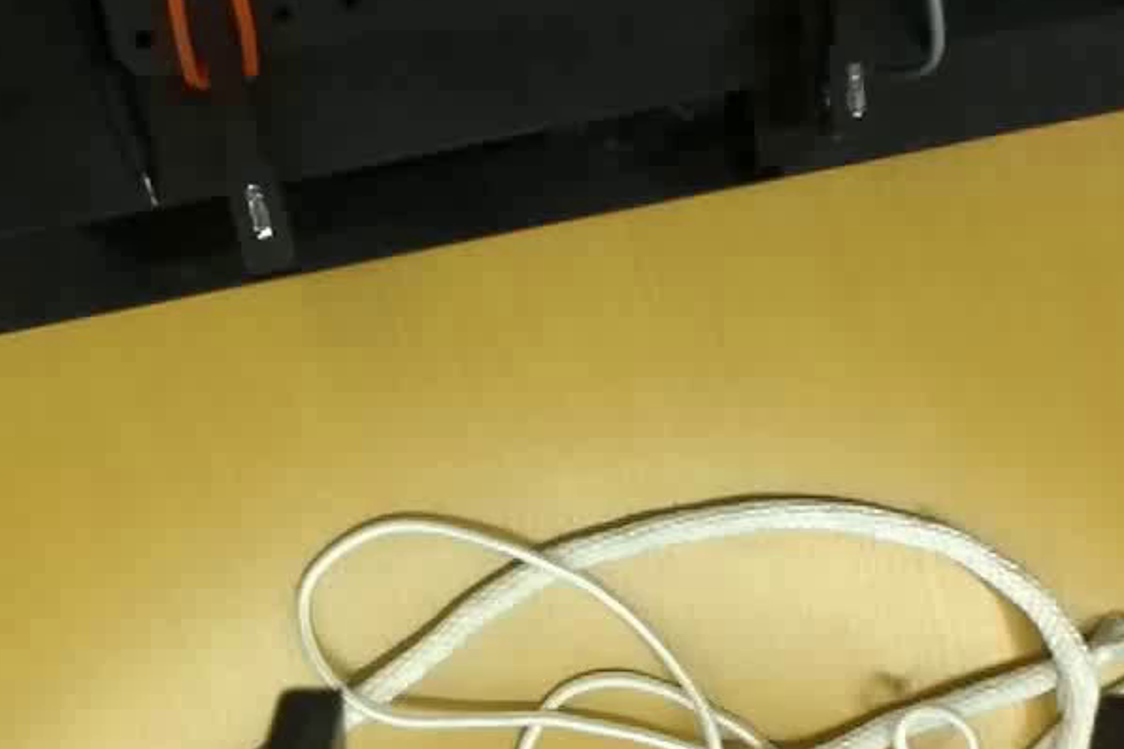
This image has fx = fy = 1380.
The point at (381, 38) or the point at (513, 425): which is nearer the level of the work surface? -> The one that's lower is the point at (513, 425).
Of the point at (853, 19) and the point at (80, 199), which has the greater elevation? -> Of the point at (853, 19) and the point at (80, 199), the point at (853, 19) is higher.
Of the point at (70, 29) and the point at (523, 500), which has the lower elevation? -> The one that's lower is the point at (523, 500).
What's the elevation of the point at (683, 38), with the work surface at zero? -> The point at (683, 38) is 1.0 inches above the work surface.
